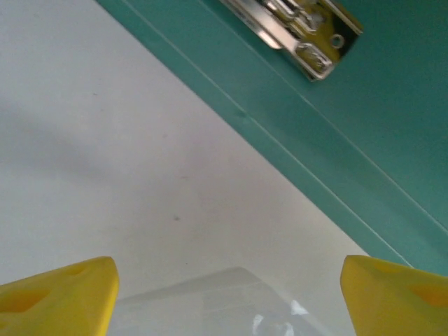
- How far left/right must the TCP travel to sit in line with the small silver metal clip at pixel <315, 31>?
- Right: 35 mm.
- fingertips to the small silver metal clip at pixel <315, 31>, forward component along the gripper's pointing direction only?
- 54 mm.
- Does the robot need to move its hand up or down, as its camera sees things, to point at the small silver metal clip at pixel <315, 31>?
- Up.
